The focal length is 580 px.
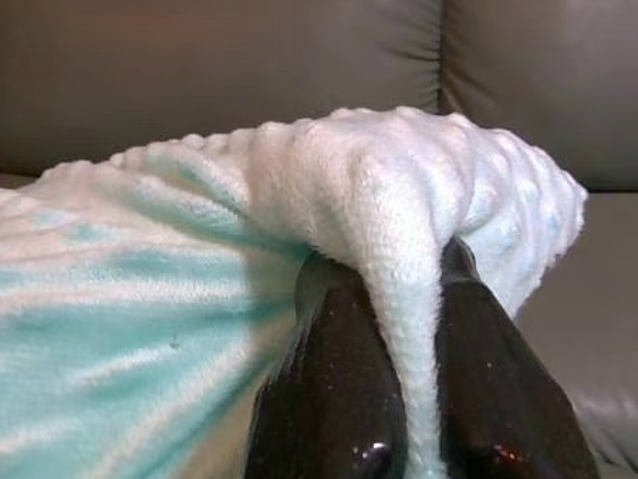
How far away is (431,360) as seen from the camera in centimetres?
6.5

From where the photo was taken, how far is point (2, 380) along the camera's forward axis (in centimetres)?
9.6

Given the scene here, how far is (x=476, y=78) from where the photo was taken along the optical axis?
655mm

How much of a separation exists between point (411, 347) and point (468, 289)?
0.011 meters

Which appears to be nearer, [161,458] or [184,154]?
[161,458]

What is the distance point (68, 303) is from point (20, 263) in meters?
0.013

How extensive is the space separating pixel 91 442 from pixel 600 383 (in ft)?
1.590

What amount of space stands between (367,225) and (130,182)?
6.5 cm

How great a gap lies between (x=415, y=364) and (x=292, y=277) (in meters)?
0.045

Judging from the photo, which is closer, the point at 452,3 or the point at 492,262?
the point at 492,262

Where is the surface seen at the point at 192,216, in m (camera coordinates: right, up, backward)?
(-0.024, 0.004, -0.112)

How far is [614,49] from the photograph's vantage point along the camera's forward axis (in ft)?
2.004

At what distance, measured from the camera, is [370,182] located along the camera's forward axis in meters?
0.075

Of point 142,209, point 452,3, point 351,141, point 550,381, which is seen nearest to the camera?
point 550,381

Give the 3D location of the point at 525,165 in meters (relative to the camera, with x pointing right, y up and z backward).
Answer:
(0.048, 0.017, -0.132)

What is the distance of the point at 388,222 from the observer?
0.070 metres

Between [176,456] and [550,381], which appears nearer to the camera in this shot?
[550,381]

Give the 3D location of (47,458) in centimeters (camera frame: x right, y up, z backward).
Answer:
(-4.1, -3.3, -9.2)

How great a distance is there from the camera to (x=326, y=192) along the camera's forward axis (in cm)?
8.2

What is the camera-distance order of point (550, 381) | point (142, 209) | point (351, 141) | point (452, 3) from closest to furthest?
point (550, 381)
point (351, 141)
point (142, 209)
point (452, 3)

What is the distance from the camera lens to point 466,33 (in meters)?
0.647

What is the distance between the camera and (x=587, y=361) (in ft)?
1.634

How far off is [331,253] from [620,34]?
65.7 centimetres
